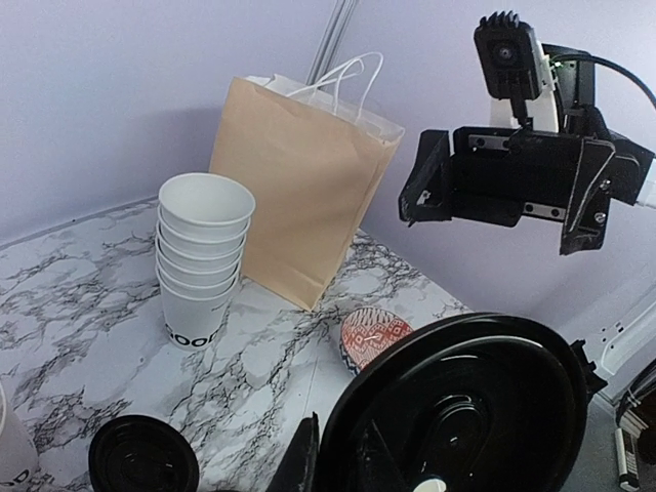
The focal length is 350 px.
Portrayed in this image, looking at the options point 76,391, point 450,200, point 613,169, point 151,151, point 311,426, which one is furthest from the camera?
point 151,151

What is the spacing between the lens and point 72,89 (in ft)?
1.15

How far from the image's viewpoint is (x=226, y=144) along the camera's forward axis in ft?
1.35

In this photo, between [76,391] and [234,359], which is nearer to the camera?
[76,391]

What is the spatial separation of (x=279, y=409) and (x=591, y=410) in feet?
2.08

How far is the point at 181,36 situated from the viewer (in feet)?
1.44

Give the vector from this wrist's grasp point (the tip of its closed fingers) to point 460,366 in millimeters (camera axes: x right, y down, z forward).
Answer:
(36, -20, 0)

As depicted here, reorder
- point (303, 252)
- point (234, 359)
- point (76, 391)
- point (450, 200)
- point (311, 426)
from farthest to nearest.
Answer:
point (303, 252)
point (234, 359)
point (76, 391)
point (450, 200)
point (311, 426)

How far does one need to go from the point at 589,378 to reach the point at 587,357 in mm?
33

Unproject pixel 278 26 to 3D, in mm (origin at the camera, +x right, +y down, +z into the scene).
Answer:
(-110, -443, 571)

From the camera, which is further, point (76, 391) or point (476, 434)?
point (76, 391)

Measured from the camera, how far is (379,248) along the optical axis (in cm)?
70.7

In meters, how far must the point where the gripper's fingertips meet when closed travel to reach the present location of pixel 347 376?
0.36

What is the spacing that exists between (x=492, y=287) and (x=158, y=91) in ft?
2.44

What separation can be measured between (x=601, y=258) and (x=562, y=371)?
62.8cm

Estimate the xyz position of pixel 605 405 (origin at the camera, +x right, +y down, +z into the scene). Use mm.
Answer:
(595, 335, 548)

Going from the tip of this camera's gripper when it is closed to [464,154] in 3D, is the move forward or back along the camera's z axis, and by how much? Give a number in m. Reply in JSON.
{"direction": "forward", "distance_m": 0.138}

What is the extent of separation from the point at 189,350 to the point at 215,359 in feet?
0.11

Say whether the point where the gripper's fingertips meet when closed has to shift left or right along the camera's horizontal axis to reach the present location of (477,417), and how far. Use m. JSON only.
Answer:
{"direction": "right", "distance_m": 0.046}

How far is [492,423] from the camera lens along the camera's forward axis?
0.10 metres

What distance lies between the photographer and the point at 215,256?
0.952ft

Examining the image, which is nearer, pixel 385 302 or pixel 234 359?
pixel 234 359

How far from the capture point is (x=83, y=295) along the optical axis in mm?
370

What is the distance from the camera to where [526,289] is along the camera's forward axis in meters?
0.64

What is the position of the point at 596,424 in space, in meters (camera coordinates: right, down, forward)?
(0.523, 0.344, 0.496)

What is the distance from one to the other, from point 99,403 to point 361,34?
2.680ft

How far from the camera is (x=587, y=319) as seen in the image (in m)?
0.58
